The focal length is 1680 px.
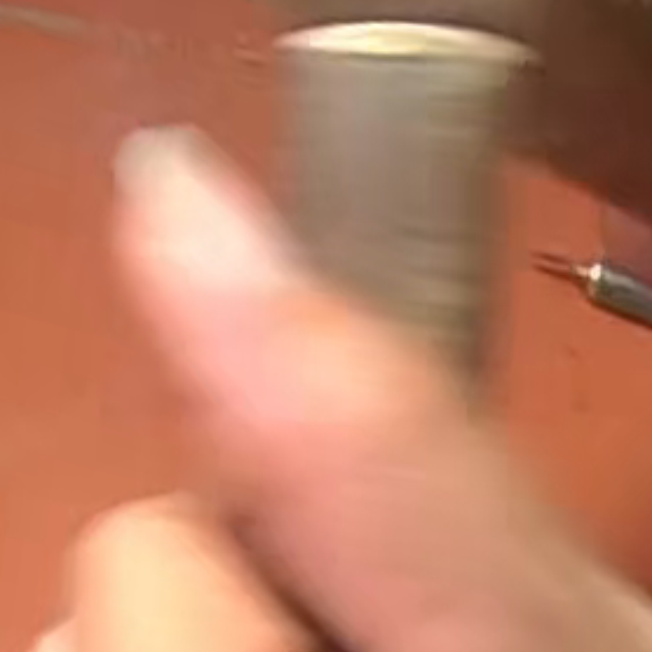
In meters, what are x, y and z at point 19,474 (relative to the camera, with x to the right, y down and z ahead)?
(-0.085, 0.042, 0.465)

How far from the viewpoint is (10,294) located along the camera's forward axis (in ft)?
1.708

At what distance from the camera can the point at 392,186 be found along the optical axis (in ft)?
0.495

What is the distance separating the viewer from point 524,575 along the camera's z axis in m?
0.139

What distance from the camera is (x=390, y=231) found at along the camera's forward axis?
152mm

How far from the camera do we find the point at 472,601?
0.137m

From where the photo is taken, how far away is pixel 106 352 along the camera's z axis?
50.7 centimetres

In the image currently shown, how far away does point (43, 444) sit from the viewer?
1.555ft

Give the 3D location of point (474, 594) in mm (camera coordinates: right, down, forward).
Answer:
(12, 22, 137)

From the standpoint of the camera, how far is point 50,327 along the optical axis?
20.11 inches

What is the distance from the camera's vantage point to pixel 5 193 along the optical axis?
0.556 m

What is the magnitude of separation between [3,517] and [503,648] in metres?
0.334

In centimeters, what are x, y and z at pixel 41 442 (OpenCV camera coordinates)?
(-8.1, 3.3, 47.5)
